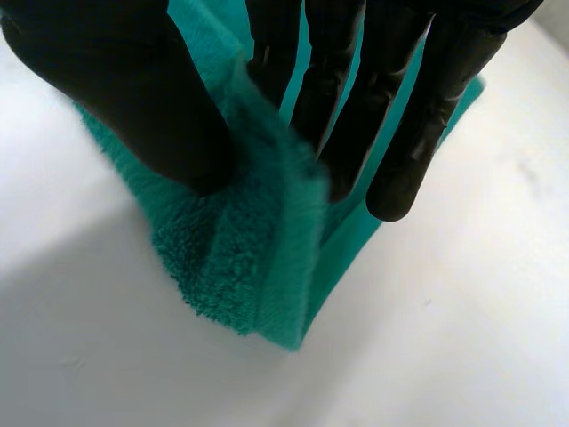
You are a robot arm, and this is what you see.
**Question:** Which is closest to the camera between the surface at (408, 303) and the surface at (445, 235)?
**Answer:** Between the surface at (408, 303) and the surface at (445, 235), the lens is nearest to the surface at (408, 303).

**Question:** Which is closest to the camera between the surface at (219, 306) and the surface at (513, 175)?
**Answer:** Between the surface at (219, 306) and the surface at (513, 175), the lens is nearest to the surface at (219, 306).

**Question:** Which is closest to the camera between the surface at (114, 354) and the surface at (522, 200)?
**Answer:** Between the surface at (114, 354) and the surface at (522, 200), the lens is nearest to the surface at (114, 354).

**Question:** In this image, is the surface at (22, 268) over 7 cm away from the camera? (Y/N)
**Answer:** Y

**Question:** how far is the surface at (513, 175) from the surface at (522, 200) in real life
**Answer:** In the real scene, the surface at (522, 200) and the surface at (513, 175) are separated by 2.4 cm, point to point.

